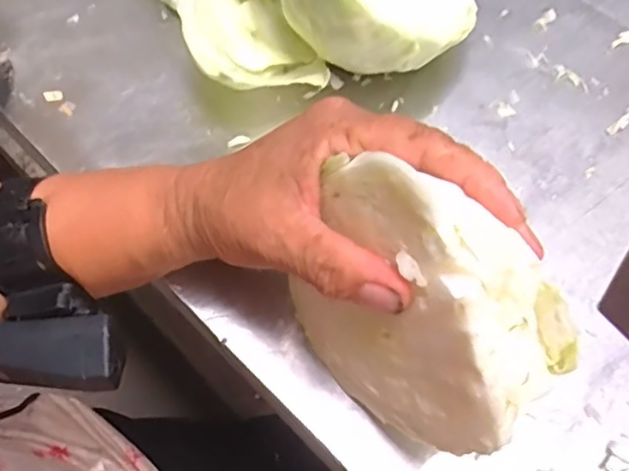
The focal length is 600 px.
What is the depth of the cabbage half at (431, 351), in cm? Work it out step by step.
Edges: (326, 162), (573, 369)
Actual size ≈ 12.9 cm
Apparent size = √((573 - 326)² + (369 - 162)²) = 322 px
Depth = focal length × actual size / apparent size = 600 × 12.9 / 322 = 24.0 cm
